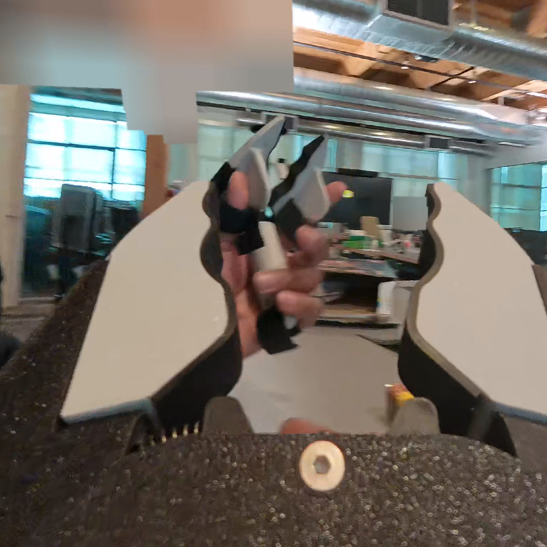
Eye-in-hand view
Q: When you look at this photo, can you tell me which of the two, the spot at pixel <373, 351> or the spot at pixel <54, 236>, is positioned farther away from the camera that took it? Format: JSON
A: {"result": "spot at pixel <54, 236>"}
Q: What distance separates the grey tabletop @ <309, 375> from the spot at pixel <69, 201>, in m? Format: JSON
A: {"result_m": 1.83}
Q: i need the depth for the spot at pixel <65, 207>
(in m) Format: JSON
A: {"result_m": 1.91}
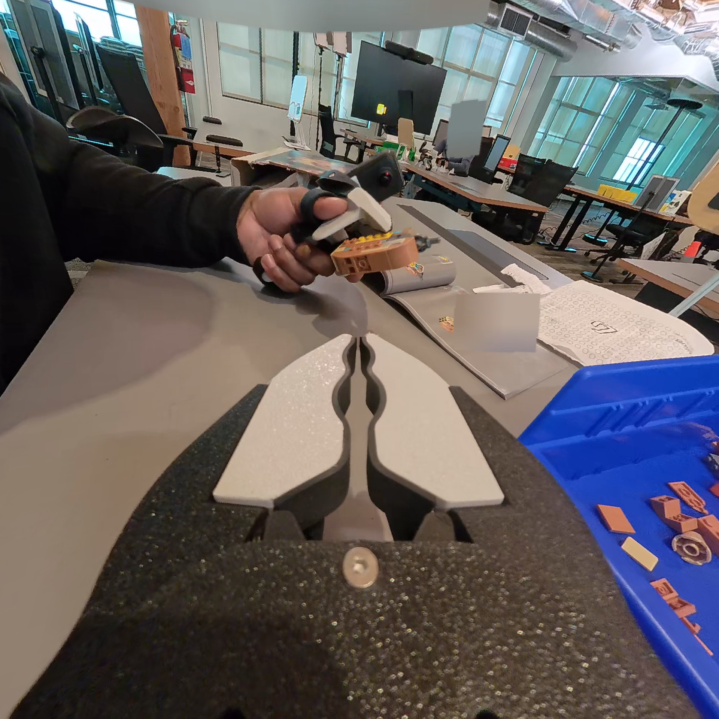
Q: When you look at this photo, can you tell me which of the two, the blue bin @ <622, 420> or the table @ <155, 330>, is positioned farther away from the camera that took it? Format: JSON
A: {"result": "table"}
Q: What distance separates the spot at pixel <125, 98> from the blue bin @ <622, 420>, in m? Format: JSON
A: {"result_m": 2.48}
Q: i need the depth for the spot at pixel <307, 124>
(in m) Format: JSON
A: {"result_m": 4.71}
